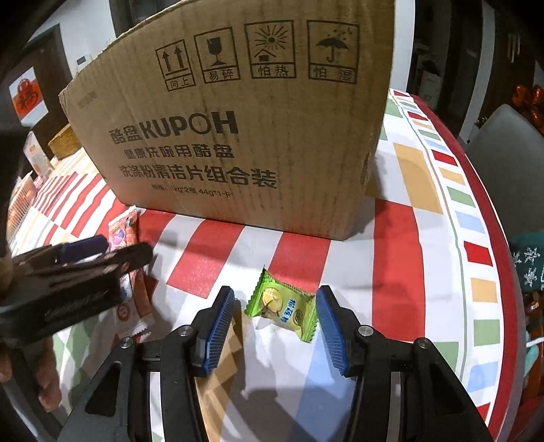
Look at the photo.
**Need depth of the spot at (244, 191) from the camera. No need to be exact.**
12 cm.

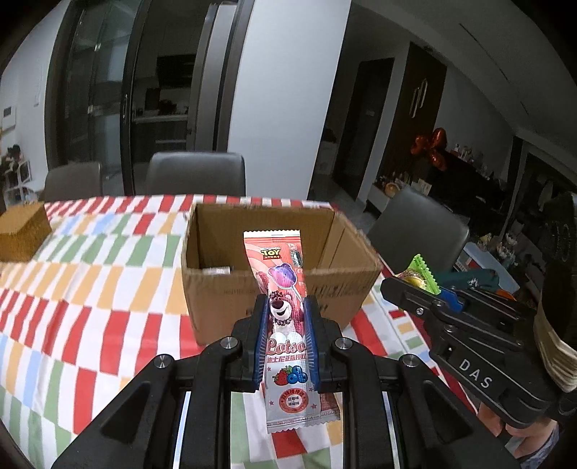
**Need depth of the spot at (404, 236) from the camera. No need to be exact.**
79 cm.

